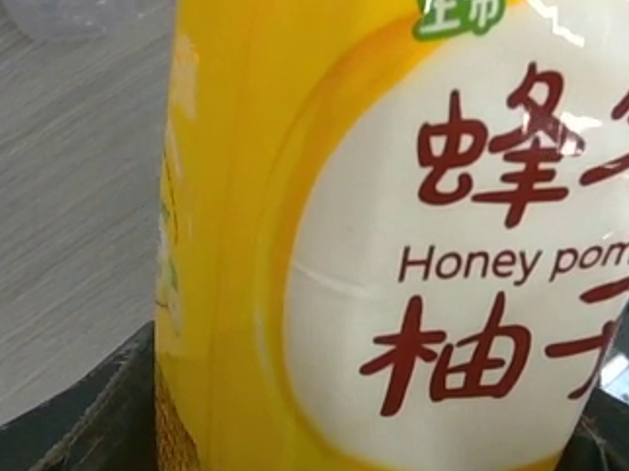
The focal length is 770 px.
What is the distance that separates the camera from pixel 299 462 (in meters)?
0.080

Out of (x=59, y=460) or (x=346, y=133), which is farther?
(x=59, y=460)

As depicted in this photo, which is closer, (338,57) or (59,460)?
(338,57)

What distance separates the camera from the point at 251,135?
69mm

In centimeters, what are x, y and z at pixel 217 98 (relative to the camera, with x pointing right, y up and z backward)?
(-0.9, 1.3, -7.1)

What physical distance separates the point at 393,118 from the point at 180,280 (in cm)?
3.1

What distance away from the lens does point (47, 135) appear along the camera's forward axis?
1.358ft

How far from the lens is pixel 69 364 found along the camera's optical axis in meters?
0.411

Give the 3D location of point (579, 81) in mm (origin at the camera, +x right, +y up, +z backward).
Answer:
(22, 13, -63)

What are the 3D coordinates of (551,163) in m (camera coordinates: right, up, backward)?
(0.021, 0.006, -0.066)

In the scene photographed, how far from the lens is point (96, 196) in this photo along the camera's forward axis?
41.8 cm

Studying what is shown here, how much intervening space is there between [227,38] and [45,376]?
376 mm

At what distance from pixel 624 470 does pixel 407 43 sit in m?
0.049

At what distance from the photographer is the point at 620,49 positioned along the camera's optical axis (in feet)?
0.206

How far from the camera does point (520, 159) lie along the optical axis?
0.213 feet

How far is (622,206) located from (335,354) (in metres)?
0.030

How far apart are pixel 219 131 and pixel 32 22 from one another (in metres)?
0.345

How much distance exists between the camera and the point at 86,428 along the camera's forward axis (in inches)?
3.77

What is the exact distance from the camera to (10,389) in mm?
404
